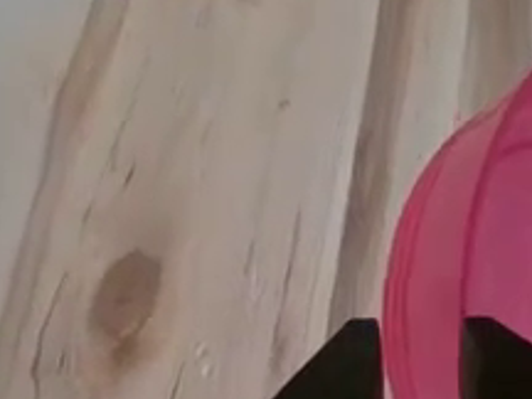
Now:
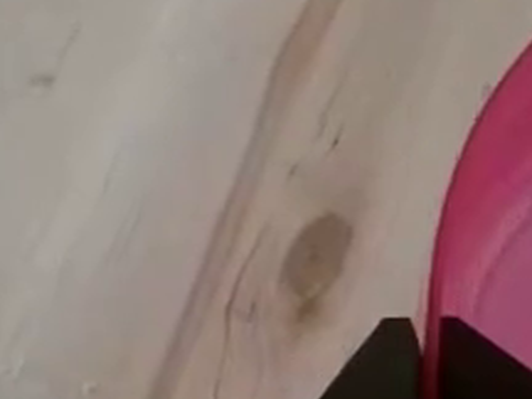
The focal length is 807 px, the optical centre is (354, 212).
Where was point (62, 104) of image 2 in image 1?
out of view
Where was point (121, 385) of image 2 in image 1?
out of view
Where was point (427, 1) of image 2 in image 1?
[209, 23]
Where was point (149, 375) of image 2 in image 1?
out of view
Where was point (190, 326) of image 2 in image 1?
out of view
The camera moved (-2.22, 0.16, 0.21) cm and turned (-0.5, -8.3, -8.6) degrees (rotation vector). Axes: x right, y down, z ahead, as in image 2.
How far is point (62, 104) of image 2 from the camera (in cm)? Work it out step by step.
Same point in image 1: out of view, so can't triangulate
Depth by eye ~ 18.8 cm
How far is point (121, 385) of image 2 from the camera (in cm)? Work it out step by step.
Same point in image 1: out of view, so can't triangulate
Depth by eye ~ 18.8 cm
